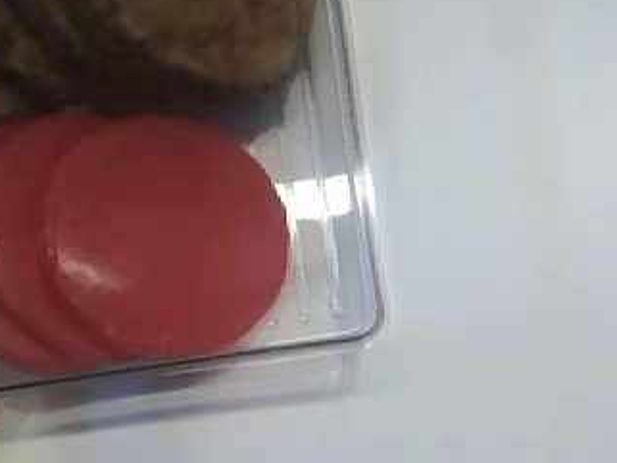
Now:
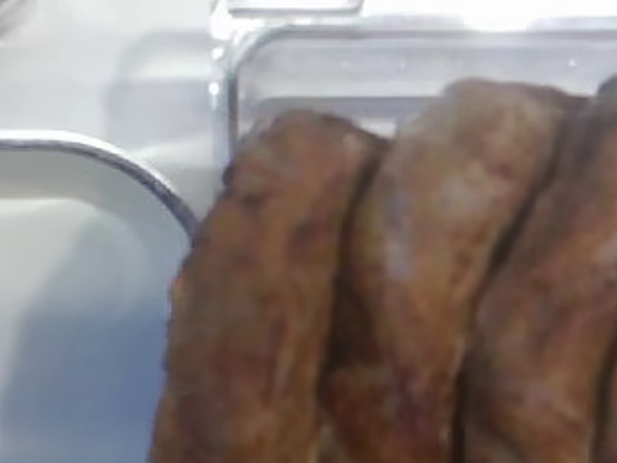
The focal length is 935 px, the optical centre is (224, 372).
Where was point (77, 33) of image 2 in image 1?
out of view
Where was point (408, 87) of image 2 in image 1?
out of view
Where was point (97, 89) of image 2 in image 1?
out of view
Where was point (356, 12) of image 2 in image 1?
out of view
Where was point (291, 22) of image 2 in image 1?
out of view
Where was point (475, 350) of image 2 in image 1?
out of view
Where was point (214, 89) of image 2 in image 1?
out of view
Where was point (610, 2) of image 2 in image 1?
out of view
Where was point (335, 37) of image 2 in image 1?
out of view
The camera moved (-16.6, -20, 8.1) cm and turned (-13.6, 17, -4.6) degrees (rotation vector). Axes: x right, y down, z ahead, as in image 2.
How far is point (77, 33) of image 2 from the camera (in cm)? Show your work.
Match in image 1: out of view, so can't triangulate
Depth ≈ 17.2 cm
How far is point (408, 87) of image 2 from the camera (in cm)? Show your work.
Match in image 1: out of view, so can't triangulate
Depth ≈ 17.8 cm
